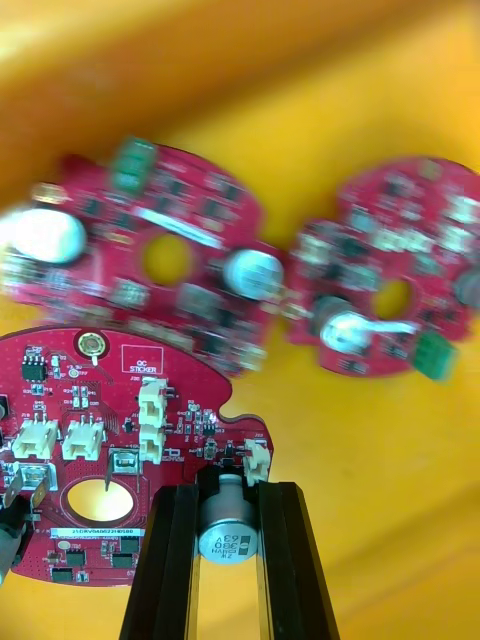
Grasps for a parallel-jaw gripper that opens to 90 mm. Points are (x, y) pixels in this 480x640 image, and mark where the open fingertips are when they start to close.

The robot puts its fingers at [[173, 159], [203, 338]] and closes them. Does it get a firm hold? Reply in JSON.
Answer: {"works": false, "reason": "misses"}

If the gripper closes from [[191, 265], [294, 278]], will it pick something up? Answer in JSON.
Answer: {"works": true}

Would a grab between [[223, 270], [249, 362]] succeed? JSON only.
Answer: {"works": false, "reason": "misses"}

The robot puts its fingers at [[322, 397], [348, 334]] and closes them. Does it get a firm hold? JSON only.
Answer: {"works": false, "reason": "finger_hits_object"}

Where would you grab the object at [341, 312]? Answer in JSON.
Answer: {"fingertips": [[297, 351], [373, 284]]}

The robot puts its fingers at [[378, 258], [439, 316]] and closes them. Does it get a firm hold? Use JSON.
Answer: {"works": false, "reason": "misses"}

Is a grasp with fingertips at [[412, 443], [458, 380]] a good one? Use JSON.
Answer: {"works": false, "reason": "misses"}

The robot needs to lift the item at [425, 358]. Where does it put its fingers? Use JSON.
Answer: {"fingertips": [[405, 343], [454, 362]]}

